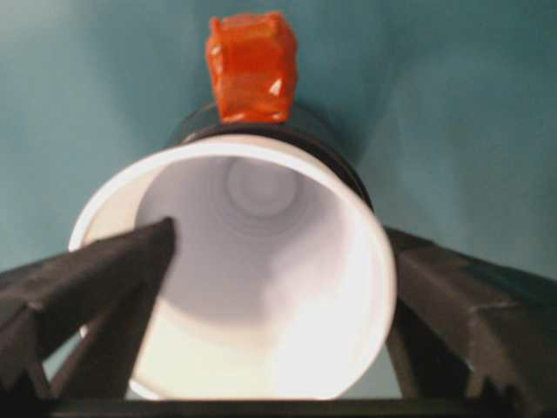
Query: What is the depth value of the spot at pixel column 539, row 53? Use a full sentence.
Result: The z-distance from the camera to the spot at pixel column 539, row 53 is 200 millimetres.
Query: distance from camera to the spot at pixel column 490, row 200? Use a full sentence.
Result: From where the picture was taken, the spot at pixel column 490, row 200 is about 223 millimetres away.
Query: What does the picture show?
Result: A robot gripper's dark fingers are around a white cup, with a dark round object and a shiny orange-red piece behind it, over a blue-green surface.
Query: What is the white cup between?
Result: The dark gripper fingers
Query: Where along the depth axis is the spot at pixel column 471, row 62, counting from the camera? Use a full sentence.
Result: Measured from the camera, the spot at pixel column 471, row 62 is 202 millimetres away.
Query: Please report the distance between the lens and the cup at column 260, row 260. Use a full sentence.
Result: The camera is separated from the cup at column 260, row 260 by 188 millimetres.
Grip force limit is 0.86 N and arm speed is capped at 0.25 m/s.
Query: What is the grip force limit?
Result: The grip force limit is 0.86 N.
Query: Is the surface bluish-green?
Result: Yes, it is
